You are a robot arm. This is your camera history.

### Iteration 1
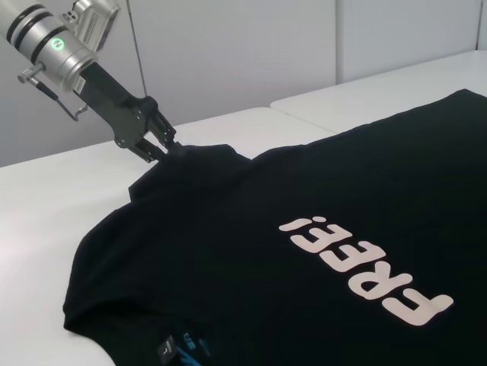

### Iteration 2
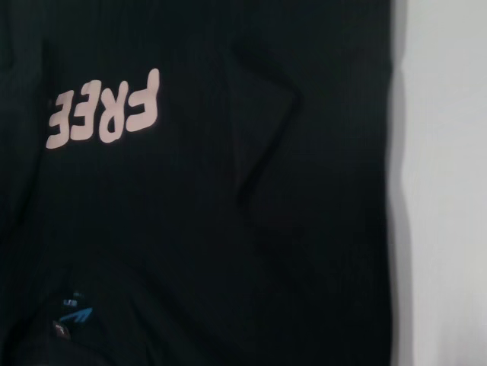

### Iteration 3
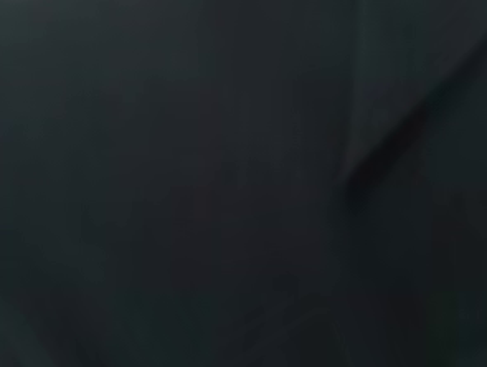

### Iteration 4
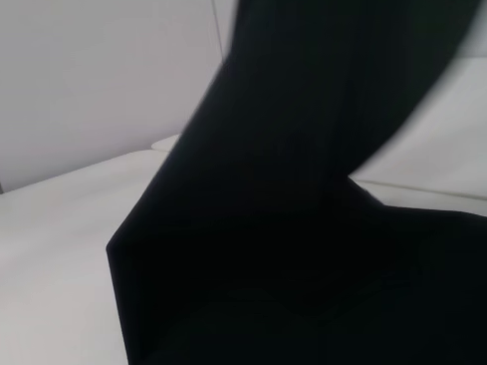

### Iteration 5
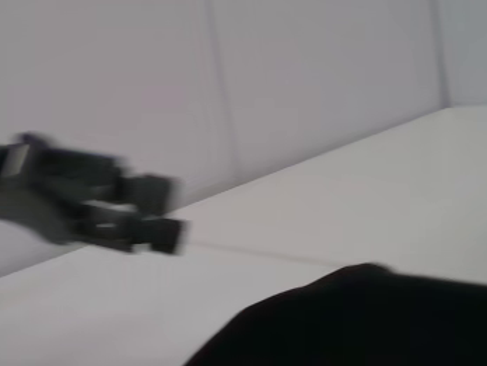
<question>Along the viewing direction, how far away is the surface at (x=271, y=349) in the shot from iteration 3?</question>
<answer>24.4 centimeters.</answer>
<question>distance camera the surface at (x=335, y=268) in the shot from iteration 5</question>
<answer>66.6 centimeters.</answer>
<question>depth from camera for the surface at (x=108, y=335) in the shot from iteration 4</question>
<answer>37.9 centimeters.</answer>
